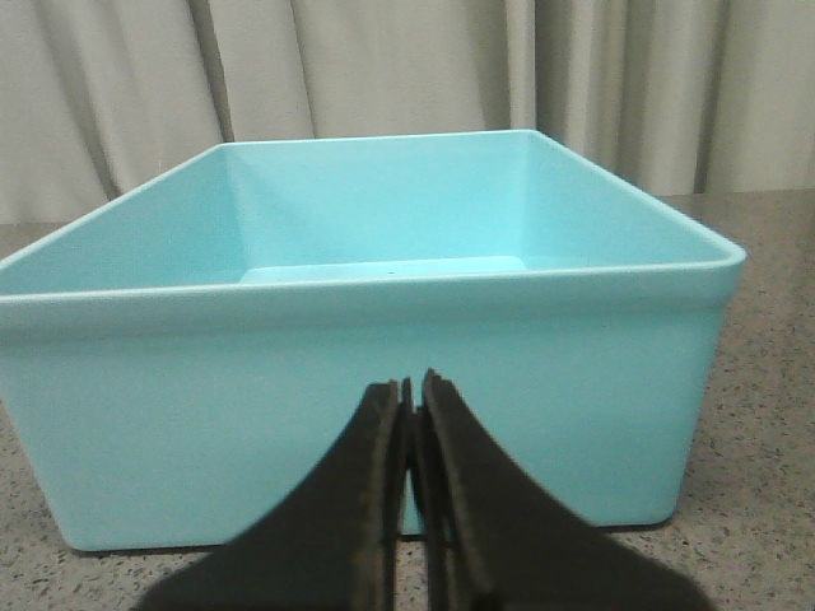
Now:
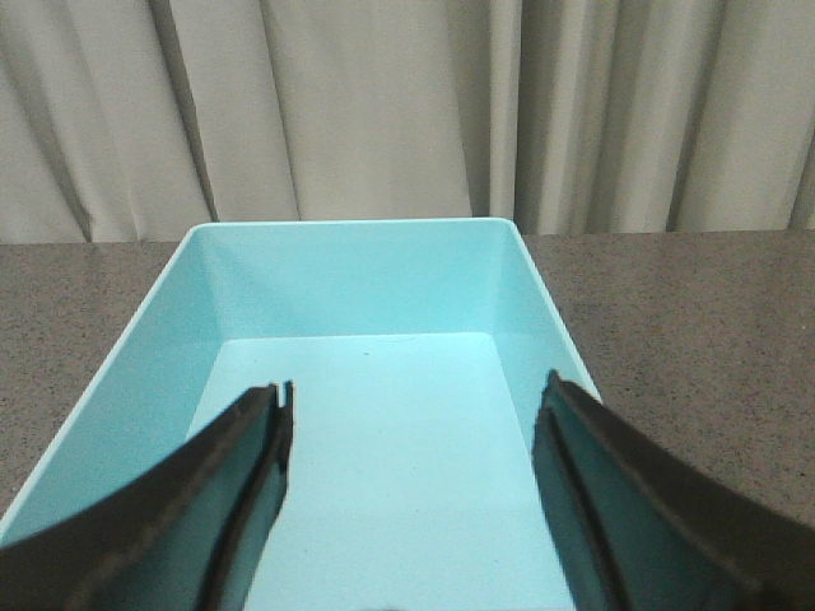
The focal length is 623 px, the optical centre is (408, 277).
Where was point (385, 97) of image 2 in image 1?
[404, 58]
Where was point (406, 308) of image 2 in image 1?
[429, 231]
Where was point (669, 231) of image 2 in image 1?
[697, 192]
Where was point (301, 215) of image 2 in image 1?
hidden
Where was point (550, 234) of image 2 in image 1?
hidden
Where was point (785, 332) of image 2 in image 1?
out of view
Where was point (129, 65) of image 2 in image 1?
[162, 35]
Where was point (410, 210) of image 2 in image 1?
hidden
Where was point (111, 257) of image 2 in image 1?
hidden
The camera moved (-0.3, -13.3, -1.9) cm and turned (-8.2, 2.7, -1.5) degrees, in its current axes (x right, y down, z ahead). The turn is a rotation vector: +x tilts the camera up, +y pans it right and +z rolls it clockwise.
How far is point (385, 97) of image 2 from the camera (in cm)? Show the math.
Same point in image 1: (404, 58)
Lens distortion: small
Corrected for the turn = (404, 58) rotated by (8.2, -2.7, 1.5) degrees = (381, -49)
Parallax in y = -49 - 97 = -146 px
Pixels from centre = -49 - 277 = -326 px
Depth = (focal length * move down - pixels from centre * move ahead) / parallax = (623 * (-13.3) - (-326) * (-1.9)) / (-146) = (-8285.9 - 619.4) / (-146) = -8905.3 / (-146) = 61.0 cm
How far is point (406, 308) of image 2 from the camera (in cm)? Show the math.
Same point in image 1: (429, 231)
Lens distortion: small
Corrected for the turn = (429, 231) rotated by (8.2, -2.7, 1.5) degrees = (402, 140)
Parallax in y = 140 - 308 = -168 px
Pixels from centre = 140 - 277 = -137 px
Depth = (focal length * move down - pixels from centre * move ahead) / parallax = (623 * (-13.3) - (-137) * (-1.9)) / (-168) = (-8285.9 - 260.3) / (-168) = -8546.2 / (-168) = 50.9 cm
